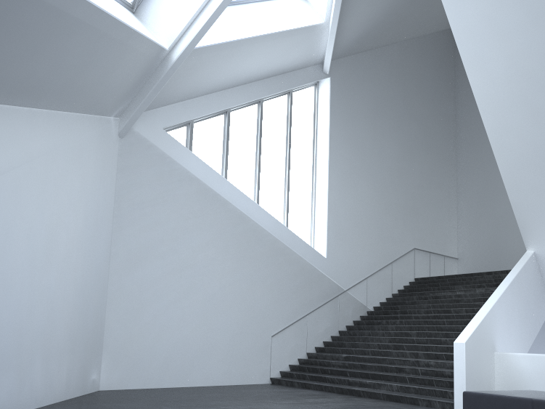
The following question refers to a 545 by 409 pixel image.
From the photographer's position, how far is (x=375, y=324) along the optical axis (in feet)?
63.8

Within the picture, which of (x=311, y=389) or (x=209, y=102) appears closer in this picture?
(x=311, y=389)

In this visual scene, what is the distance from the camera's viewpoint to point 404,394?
13040 millimetres

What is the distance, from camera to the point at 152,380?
14568mm

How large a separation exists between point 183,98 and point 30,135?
259 inches

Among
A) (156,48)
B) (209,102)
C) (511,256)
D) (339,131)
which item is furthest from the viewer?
(511,256)

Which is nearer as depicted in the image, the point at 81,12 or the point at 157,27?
the point at 81,12

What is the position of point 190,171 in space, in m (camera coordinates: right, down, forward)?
(-2.04, -0.83, 16.12)

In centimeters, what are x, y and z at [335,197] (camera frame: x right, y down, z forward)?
(200, -23, 2038)

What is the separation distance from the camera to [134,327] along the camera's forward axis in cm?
1438

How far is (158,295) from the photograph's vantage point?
15.0 metres

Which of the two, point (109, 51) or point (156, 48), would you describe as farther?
point (156, 48)

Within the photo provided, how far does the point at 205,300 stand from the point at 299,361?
3888 millimetres

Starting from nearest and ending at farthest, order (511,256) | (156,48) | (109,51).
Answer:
(109,51) < (156,48) < (511,256)

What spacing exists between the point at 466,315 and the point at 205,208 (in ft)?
24.3

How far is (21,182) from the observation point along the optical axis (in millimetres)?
9369

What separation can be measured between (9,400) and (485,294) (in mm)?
13398

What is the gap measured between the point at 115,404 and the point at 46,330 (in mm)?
1783

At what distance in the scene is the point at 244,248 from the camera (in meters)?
17.2

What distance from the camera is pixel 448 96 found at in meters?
26.9

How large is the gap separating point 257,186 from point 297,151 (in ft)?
7.71

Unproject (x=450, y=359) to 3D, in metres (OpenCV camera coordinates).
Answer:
(4.01, 3.50, 14.31)

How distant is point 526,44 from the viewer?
39.6ft
